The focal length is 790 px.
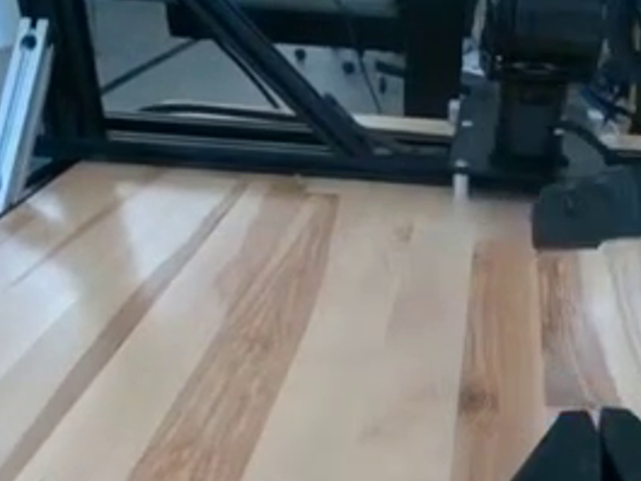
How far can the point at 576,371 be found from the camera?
393 mm

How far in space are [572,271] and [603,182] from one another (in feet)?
0.97

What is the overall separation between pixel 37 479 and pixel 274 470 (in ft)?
0.31

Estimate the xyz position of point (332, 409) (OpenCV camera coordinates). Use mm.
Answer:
(6, 81, 378)

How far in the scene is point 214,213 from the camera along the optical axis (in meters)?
0.60

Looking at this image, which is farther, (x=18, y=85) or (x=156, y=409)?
(x=18, y=85)

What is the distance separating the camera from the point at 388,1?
106.7 cm

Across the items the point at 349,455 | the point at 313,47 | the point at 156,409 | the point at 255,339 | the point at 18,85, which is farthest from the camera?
the point at 313,47

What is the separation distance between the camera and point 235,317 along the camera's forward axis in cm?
46.3

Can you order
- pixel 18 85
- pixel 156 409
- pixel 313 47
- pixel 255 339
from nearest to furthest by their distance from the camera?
1. pixel 156 409
2. pixel 255 339
3. pixel 18 85
4. pixel 313 47

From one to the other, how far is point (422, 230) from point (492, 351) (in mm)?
162

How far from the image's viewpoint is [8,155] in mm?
619

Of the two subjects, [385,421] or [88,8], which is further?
[88,8]

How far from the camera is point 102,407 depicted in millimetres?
391

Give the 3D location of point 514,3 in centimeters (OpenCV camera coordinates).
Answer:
(13.4, -16.4, 54.6)

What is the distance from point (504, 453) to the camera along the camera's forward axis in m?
0.34

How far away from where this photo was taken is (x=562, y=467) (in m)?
0.08

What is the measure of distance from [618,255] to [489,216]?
105mm

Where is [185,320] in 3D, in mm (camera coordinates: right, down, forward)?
(-72, 45, 462)

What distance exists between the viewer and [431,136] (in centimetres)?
69.8

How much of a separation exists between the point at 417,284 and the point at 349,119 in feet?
0.70

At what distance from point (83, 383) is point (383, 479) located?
16.2cm

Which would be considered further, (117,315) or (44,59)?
(44,59)
